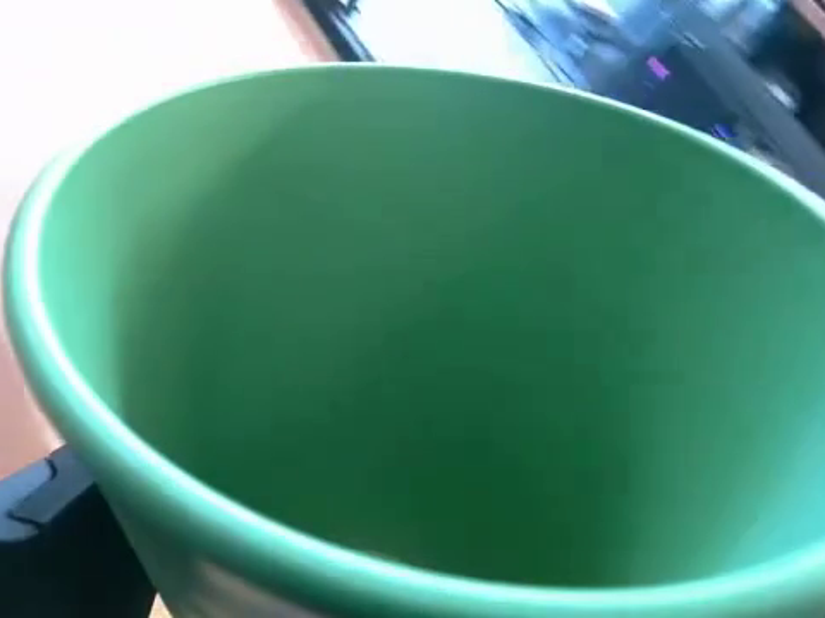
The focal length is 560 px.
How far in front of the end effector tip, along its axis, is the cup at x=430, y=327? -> around 1.1 centimetres
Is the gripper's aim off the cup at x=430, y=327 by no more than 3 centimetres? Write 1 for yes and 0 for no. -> 1
